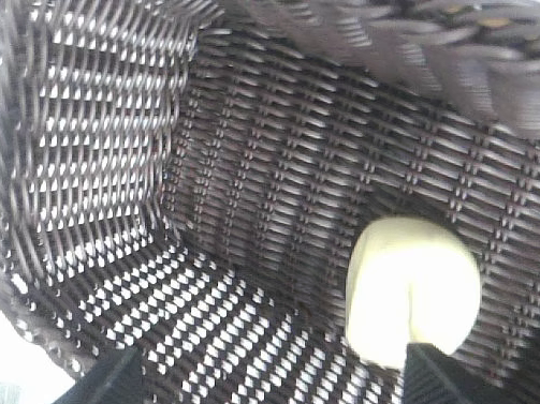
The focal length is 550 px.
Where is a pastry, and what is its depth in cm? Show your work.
Pixel: (414, 289)
Edge pixels: (345, 292), (480, 295)
Size in the image = sqrt((480 - 345)**2 + (295 - 292)**2) = 135 px
Physical size ~ 5.5 cm
Depth = focal length * physical size / size in the image = 550 * 5.5 / 135 = 22.4 cm
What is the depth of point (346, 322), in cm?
25.1
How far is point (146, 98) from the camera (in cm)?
25.9
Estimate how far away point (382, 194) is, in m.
0.23
